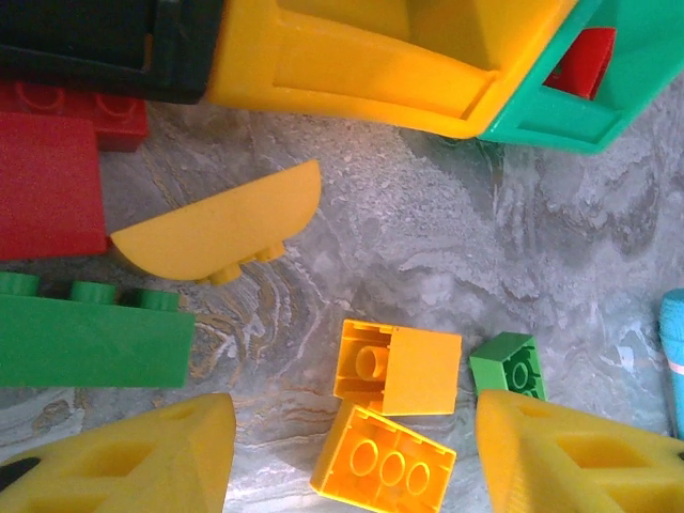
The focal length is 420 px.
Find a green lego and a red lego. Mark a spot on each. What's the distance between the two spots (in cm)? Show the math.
Green lego: at (87, 341), depth ≈ 9.6 cm
Red lego: at (50, 191), depth ≈ 9.3 cm
Offset across the image ≈ 3.5 cm
Depth offset = 9.6 − 9.3 = 0.3 cm
Distance = √(offset across the image² + depth offset²) = √(3.5² + 0.3²) = 3.5 cm
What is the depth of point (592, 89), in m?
0.21
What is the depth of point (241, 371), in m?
0.15
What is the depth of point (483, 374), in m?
0.22
